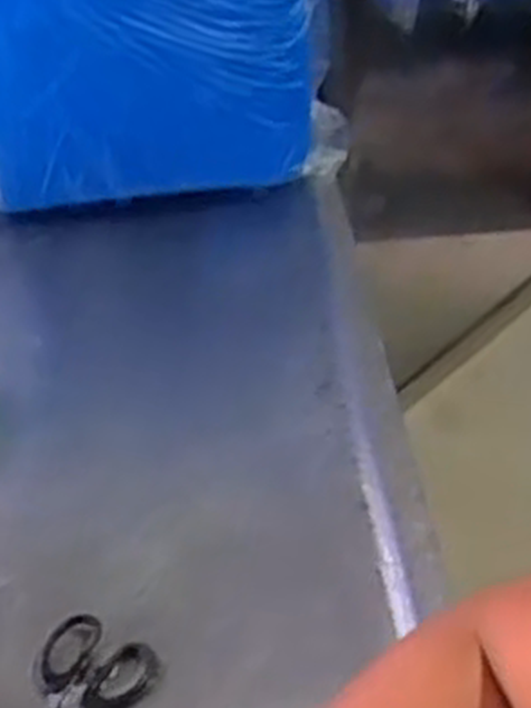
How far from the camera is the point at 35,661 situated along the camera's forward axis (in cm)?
67.5

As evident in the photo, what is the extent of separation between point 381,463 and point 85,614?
0.222 m

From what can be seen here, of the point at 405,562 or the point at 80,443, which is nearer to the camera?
the point at 405,562

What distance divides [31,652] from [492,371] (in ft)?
5.246

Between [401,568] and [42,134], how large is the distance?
1.616 feet

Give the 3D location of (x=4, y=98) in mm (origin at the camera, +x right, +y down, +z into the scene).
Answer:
(-210, -205, 957)

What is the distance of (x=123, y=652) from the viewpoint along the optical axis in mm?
681

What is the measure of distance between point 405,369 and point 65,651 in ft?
5.074

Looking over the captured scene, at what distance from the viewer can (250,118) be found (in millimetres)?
993

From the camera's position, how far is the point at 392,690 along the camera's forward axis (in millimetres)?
385

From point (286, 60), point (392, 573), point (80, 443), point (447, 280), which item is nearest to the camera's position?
point (392, 573)

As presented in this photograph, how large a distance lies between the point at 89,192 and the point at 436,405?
1.252 metres

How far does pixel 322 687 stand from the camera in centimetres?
66.2

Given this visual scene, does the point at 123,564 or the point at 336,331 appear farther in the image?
the point at 336,331

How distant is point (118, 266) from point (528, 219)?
6.483 ft

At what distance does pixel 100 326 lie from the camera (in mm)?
941

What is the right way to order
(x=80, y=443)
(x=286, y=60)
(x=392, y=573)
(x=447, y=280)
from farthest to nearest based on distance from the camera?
(x=447, y=280) → (x=286, y=60) → (x=80, y=443) → (x=392, y=573)

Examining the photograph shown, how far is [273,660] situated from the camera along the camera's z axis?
2.234 ft

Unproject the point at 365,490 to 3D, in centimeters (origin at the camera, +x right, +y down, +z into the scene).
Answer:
(6.7, 9.1, 77.2)

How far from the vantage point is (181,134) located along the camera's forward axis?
0.990 m

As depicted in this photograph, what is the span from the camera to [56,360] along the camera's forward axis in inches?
35.68

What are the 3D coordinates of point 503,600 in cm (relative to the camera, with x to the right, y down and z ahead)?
(8.2, 8.5, 39.5)

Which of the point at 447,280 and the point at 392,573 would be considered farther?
the point at 447,280
